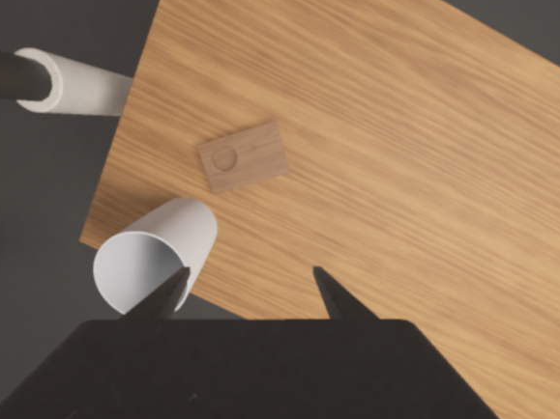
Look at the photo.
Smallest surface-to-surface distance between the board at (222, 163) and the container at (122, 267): 1.0 inches
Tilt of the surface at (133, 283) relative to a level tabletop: 90 degrees
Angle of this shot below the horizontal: 75 degrees
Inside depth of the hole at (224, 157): 0.3 inches
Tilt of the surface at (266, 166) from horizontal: 0 degrees
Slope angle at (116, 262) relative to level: 90 degrees
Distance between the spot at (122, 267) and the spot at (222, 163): 8.6 inches
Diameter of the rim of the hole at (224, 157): 1.6 inches
